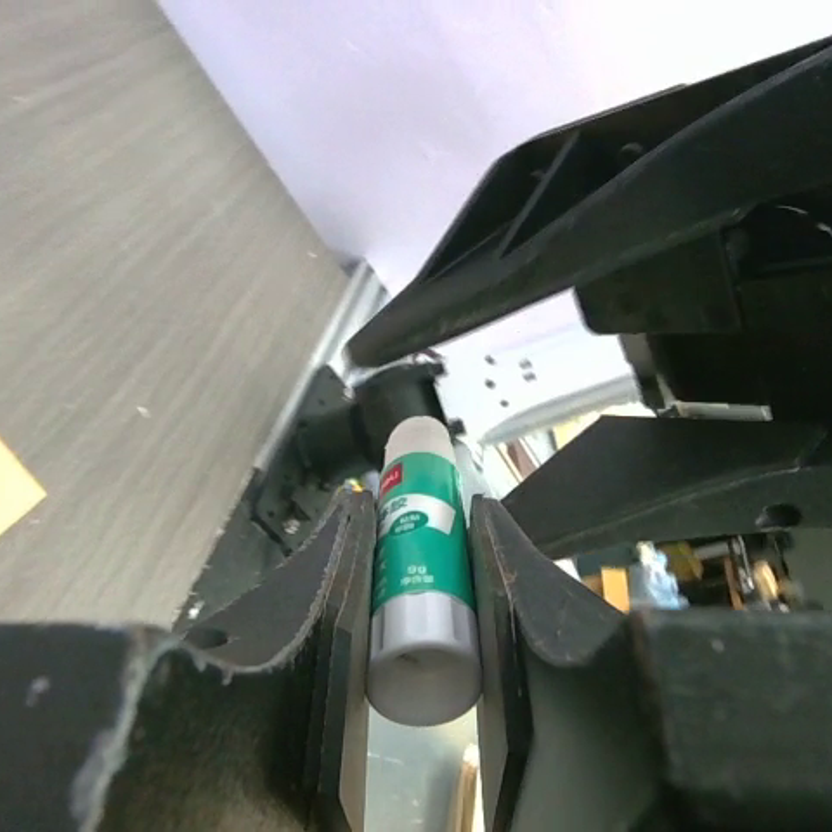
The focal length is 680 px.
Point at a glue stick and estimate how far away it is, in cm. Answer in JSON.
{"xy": [425, 666], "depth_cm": 10.2}
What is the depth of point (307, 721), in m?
0.068
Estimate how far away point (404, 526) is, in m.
0.128
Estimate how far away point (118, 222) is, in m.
0.492
